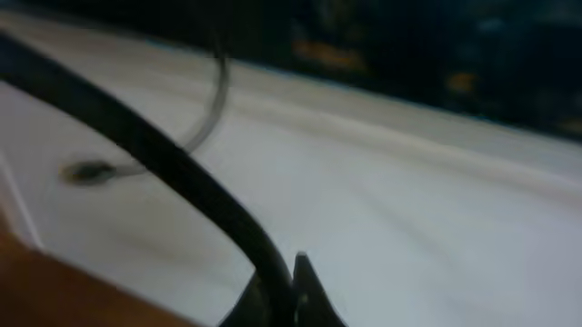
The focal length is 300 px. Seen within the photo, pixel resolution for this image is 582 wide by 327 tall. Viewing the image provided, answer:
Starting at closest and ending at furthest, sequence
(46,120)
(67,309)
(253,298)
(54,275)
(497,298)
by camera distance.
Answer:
(253,298)
(497,298)
(46,120)
(67,309)
(54,275)

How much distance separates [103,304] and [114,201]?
20.0cm

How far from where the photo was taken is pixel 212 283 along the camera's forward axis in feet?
1.281

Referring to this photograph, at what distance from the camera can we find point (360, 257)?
11.77 inches

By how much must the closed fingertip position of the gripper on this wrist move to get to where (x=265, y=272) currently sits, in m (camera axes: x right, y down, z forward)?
(-0.006, -0.006, -0.021)

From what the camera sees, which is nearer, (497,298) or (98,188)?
(497,298)

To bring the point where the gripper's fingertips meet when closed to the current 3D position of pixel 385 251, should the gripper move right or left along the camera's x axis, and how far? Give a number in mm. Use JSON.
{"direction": "right", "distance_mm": 93}

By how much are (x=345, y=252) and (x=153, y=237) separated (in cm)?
25.3

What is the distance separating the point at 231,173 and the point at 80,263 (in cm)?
37.5

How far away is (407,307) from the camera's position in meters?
0.300

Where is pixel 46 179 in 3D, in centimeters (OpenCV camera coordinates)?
(-34.6, 2.2, 41.2)

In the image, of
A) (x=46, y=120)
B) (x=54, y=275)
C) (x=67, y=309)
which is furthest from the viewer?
(x=54, y=275)

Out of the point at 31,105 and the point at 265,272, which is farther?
the point at 31,105

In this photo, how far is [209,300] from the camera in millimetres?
409

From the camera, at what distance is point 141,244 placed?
405 mm

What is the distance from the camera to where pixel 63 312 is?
443mm

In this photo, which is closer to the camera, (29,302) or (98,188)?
(98,188)

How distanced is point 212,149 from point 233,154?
0.078 feet

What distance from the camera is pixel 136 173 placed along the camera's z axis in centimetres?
35.1

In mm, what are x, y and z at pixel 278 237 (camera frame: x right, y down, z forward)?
(-14, 79, 318)

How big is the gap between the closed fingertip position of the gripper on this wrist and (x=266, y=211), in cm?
21.8

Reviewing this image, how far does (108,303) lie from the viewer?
0.462 metres

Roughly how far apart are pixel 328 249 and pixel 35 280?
50.0cm

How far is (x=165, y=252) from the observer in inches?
15.47

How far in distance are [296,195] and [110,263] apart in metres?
0.351

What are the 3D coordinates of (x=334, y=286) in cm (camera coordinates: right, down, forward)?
(4.6, 13.4, 32.1)

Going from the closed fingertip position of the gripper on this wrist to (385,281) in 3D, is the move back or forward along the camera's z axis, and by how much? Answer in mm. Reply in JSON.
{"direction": "forward", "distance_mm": 205}
